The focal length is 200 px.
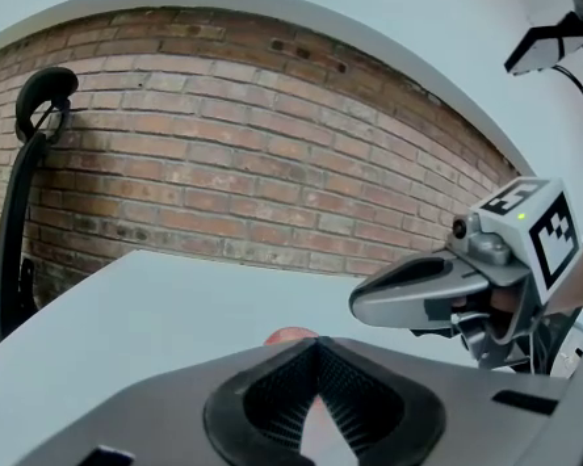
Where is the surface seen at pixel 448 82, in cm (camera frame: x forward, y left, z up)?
(40.6, -44.7, 46.8)

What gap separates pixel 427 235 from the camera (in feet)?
2.10

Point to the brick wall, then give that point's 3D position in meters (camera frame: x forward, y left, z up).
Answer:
(268, 137), at (0.493, 0.063, 0.248)

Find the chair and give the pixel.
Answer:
[15,217]

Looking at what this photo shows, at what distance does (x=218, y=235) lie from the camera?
1.701 ft

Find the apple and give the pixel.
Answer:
(289,336)

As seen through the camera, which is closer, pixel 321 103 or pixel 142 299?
pixel 142 299

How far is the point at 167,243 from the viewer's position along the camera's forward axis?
49.6cm

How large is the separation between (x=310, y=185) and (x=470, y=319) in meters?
0.48

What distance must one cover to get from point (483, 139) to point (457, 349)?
0.92 metres

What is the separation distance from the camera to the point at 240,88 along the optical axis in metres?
0.46

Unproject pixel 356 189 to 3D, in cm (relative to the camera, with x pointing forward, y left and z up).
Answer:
(55.9, -18.9, 13.0)

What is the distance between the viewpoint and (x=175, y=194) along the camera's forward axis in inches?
18.90

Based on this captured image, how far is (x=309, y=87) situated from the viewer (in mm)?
481

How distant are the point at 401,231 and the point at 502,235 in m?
0.56

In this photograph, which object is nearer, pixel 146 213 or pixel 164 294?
pixel 164 294

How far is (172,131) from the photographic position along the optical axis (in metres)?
0.45

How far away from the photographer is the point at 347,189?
1.818ft

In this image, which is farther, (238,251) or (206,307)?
(238,251)

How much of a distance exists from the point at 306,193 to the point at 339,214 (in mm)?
115
